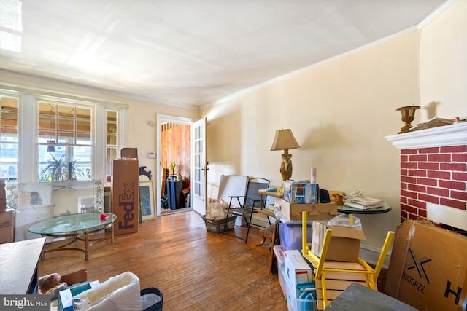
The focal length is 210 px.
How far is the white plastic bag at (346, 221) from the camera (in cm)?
157.0
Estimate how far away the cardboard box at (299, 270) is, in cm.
147.8
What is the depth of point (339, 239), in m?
1.490
